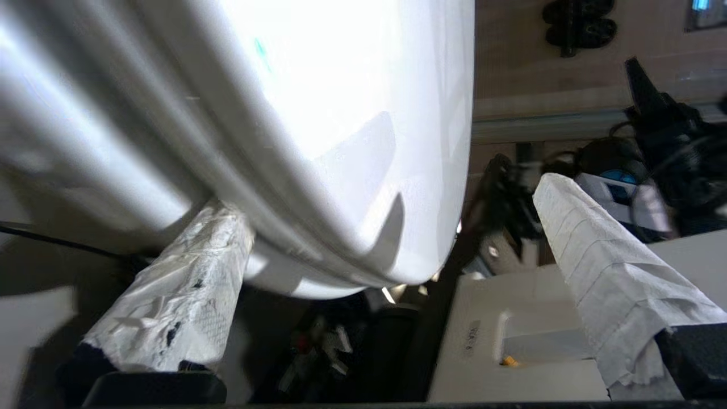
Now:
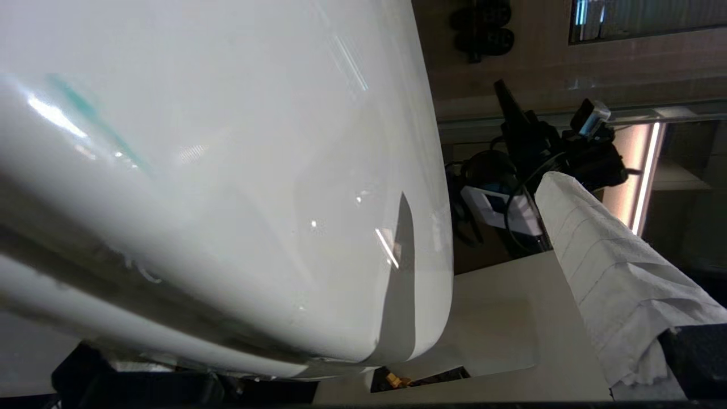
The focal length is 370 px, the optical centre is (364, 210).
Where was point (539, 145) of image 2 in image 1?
[675, 129]
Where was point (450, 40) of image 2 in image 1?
[541, 34]
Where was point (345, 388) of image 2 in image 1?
[472, 363]
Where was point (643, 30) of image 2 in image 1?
out of view
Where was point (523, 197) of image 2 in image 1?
[650, 188]
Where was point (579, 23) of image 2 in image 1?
[698, 7]
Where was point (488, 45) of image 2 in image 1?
[584, 37]
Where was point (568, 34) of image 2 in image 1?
[684, 21]
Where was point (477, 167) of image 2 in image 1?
[595, 154]
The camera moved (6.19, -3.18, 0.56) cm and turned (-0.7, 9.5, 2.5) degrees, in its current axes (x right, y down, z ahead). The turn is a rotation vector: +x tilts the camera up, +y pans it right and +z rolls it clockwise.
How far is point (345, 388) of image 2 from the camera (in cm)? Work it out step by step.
Same point in image 1: (472, 363)
Lens distortion: small
Corrected for the turn = (472, 363) rotated by (0.7, -9.5, -2.5) degrees = (414, 349)
Disparity in x = 414 - 345 = 69 px
Pixels from centre = 414 - 364 = 50 px
Depth = (focal length * move right - pixels from centre * move ahead) / disparity = (370 * 6.19 - 50 * 0.56) / 69 = (2290.3 - 28) / 69 = 2262.3 / 69 = 32.8 cm
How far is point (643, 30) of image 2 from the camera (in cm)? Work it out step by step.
Same point in image 1: out of view, so can't triangulate
Depth: about 128.3 cm
